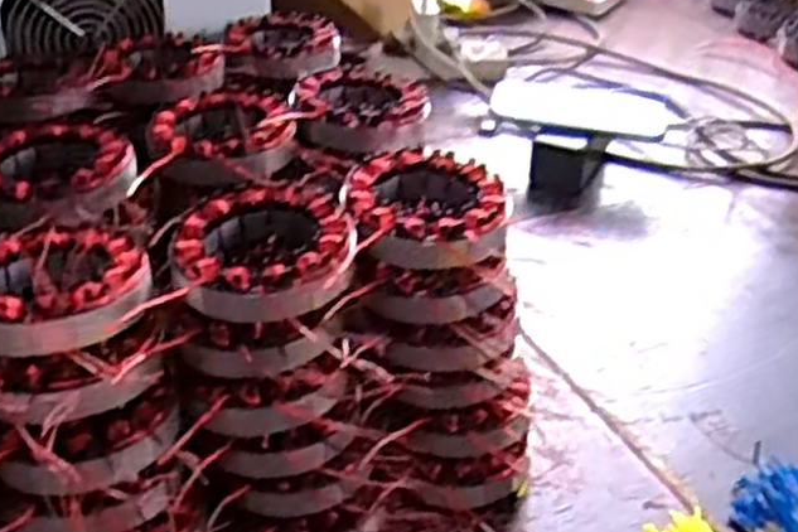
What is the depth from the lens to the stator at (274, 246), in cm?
48.6
